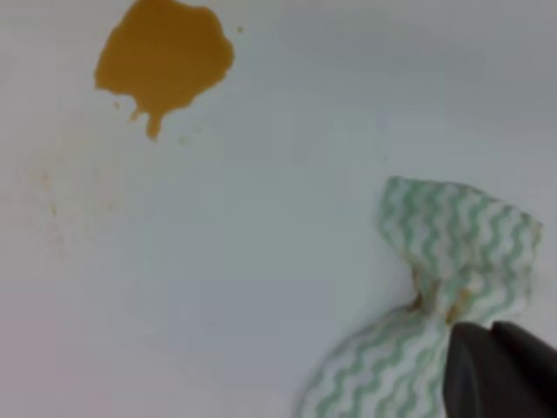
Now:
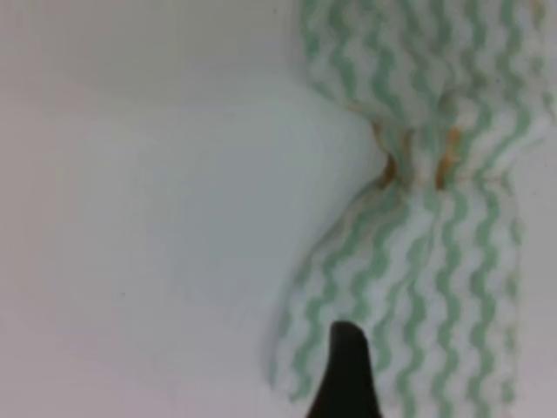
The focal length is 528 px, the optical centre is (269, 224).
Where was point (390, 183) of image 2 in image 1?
[415, 310]
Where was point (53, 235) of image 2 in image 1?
[189, 268]
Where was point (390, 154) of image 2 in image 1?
[420, 292]
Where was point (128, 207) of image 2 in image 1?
[242, 267]
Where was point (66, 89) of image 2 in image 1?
[231, 184]
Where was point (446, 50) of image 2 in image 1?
[472, 241]
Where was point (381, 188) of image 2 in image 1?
[408, 311]
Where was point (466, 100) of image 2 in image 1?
[477, 274]
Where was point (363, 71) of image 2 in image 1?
[417, 236]
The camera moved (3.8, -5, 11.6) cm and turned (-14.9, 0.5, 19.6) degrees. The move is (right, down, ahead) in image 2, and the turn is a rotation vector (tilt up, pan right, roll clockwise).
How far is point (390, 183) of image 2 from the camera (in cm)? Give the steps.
In image 1: (415, 310)
Lens distortion: small
Corrected for the turn = (415, 310) rotated by (14.9, -0.5, -19.6) degrees = (408, 121)
Shift in y = 121 − 183 = -62 px
Pixels from centre = 121 − 224 = -103 px
Depth = (focal length × move down − pixels from centre × move ahead) ÷ shift = (528 × (-5) − (-103) × 11.6) ÷ (-62) = (-2640 − (-1194.8)) ÷ (-62) = -1445.2 ÷ (-62) = 23.3 cm
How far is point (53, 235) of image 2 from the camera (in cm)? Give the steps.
In image 1: (189, 268)
Lens distortion: small
Corrected for the turn = (189, 268) rotated by (14.9, -0.5, -19.6) degrees = (180, 158)
Shift in x = 180 − 53 = 127 px
Pixels from centre = 180 − 269 = -89 px
Depth = (focal length × move right − pixels from centre × move ahead) ÷ shift = (528 × 3.8 − (-89) × 11.6) ÷ 127 = (2006.4 − (-1032.4)) ÷ 127 = 3038.8 ÷ 127 = 23.9 cm
